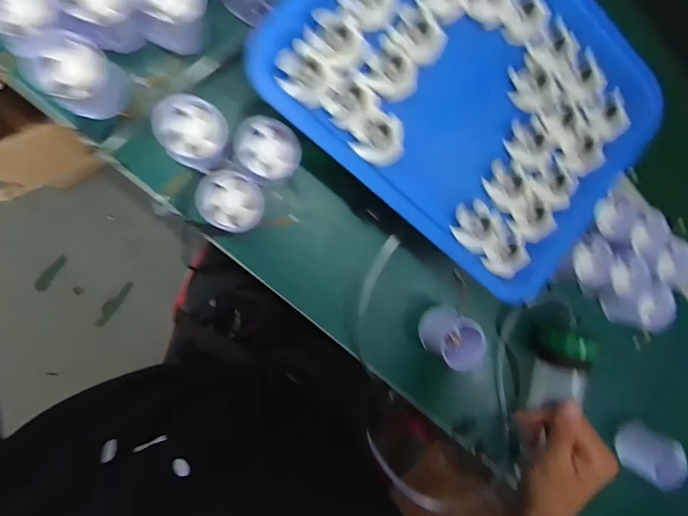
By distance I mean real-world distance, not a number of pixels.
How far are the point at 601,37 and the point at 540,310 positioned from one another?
28.5cm

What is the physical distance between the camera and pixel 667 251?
1.539 feet

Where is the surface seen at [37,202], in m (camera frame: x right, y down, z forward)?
(-0.784, -0.141, 0.970)

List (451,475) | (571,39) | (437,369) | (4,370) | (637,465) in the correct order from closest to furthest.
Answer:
(571,39) < (437,369) < (637,465) < (451,475) < (4,370)

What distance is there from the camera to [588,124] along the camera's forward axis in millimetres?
379

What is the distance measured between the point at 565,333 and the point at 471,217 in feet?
0.66

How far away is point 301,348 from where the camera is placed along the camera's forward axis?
21.33 inches

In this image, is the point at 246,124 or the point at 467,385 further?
the point at 467,385

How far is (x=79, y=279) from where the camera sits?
1.04 m

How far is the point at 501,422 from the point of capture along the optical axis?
49.5 centimetres

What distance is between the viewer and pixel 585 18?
1.172 feet

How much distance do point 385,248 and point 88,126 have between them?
30.7 cm

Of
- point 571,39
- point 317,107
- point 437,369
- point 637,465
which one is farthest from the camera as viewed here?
point 637,465

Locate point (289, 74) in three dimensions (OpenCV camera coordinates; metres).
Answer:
(-0.045, -0.150, 0.314)

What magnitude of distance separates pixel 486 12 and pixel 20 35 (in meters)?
0.40

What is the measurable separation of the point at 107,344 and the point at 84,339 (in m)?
0.06

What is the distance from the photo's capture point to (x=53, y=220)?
0.99 metres

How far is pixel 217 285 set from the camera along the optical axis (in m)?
0.55

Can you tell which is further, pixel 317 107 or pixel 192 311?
pixel 192 311

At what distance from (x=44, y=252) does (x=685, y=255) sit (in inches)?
51.54

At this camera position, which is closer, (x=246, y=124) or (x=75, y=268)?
(x=246, y=124)

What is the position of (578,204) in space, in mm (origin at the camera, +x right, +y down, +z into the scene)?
(235, -53, 391)

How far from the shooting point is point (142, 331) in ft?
3.46
